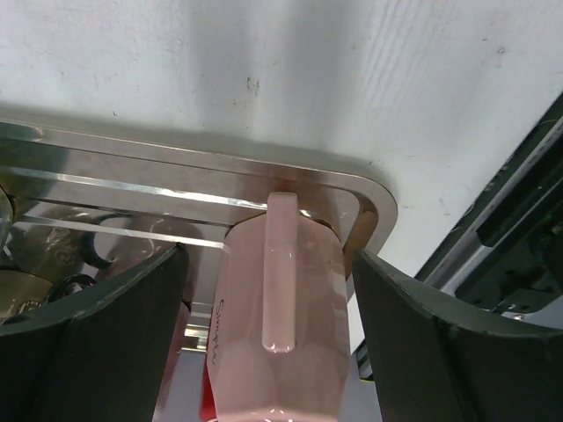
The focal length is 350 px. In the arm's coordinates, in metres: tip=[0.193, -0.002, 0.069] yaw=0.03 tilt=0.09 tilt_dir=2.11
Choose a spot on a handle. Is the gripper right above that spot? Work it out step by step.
Handle: pixel (280, 242)
Spot straight below the gripper: (274, 198)
Offset right in the image: about 0.004 m
Offset up in the image: about -0.010 m
Image right, in the arm's axes = (cos(yaw), sin(yaw)) = (cos(0.03), sin(0.03)) = (1.000, 0.030)
Image up, in the arm's axes = (-sin(yaw), cos(yaw)) = (-0.030, 1.000)
Move = offset right * image right + offset up * image up = 0.004 * (1.000, 0.030) + (-0.010) * (-0.030, 1.000) = (0.004, -0.010) m
Goal = tip + move = (0.193, -0.002) + (0.004, -0.010) = (0.197, -0.012) m
Length of the move = sqrt(0.004^2 + (-0.010)^2) = 0.011 m
Lined up (within 0.02 m)? 0.011 < 0.02, so yes
